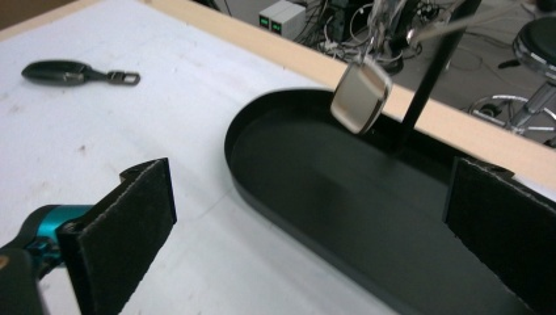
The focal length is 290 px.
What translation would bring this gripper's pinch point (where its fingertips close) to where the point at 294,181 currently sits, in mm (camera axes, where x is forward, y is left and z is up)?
(167, -8, -15)

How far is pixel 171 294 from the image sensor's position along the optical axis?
22.0 cm

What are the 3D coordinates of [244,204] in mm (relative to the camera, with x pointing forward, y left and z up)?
(266, 30, -43)

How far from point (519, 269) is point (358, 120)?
16.6 centimetres

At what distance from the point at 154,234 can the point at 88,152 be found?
28.4cm

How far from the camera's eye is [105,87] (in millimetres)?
372

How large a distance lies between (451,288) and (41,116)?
46.4cm

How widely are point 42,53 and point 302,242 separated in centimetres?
47.3

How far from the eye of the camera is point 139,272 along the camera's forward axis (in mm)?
73

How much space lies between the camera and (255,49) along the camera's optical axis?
0.445m

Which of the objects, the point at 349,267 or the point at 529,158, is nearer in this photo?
the point at 349,267

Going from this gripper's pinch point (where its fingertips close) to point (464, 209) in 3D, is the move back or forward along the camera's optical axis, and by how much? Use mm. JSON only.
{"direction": "back", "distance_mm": 28}

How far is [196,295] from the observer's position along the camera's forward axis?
0.220 metres

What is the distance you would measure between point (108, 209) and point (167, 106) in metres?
0.310

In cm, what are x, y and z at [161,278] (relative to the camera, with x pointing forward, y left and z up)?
(22.7, 9.2, -9.7)

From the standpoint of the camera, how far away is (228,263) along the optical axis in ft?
0.768

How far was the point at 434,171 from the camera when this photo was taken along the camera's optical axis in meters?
0.282

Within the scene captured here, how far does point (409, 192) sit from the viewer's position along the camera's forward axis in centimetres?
27.0

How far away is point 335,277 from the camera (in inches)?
8.92

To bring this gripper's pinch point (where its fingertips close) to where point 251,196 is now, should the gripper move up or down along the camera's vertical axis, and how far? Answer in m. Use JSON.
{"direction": "down", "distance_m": 0.024}

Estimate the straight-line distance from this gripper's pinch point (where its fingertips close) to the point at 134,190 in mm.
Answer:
61

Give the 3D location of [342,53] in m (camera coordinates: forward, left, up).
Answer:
(1.453, -0.338, 0.537)

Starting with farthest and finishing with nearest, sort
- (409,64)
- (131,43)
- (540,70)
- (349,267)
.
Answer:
(409,64) > (540,70) > (131,43) > (349,267)

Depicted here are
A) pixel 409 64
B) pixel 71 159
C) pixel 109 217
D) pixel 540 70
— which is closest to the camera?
pixel 109 217

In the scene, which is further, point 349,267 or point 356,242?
point 356,242

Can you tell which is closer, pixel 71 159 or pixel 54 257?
pixel 54 257

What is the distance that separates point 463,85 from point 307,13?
0.884m
